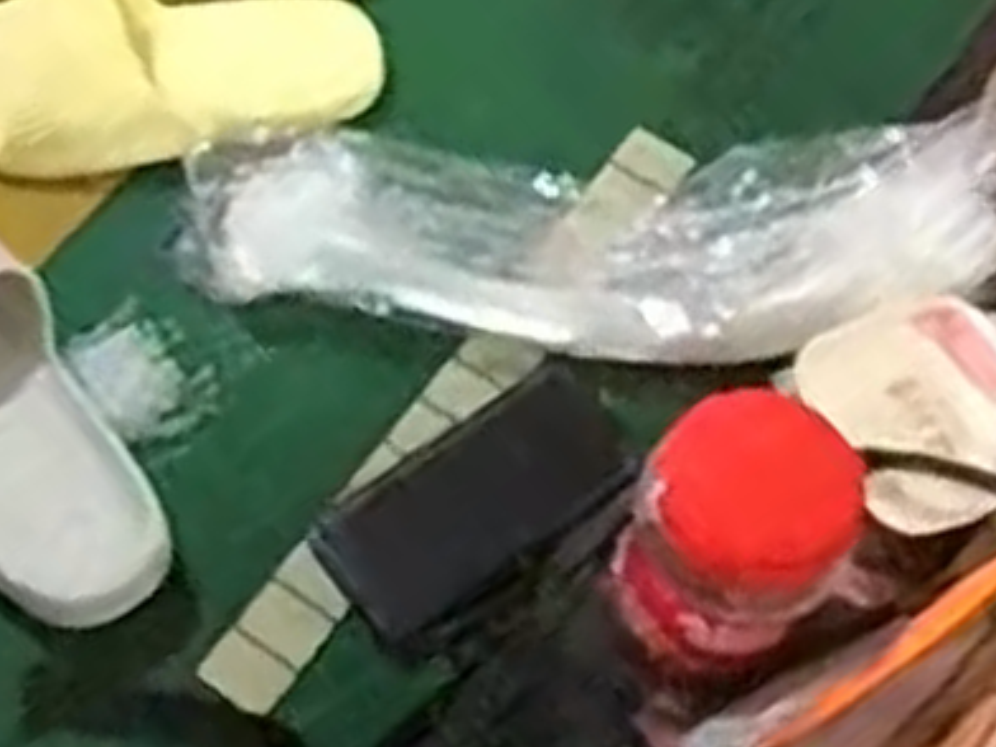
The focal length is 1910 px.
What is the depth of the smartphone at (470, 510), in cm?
92.2
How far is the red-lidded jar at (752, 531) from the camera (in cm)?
84.7
